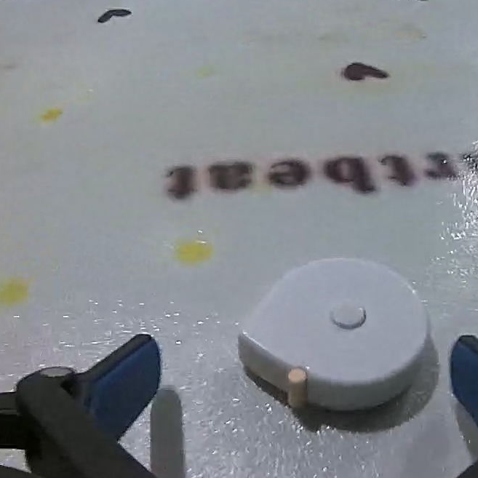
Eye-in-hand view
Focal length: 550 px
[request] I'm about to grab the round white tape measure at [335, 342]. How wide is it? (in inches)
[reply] 2.1
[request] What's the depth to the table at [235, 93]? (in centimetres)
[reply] 30.0
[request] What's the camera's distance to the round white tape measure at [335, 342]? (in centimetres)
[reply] 15.6
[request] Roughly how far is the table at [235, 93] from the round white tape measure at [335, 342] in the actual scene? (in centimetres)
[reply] 18.5
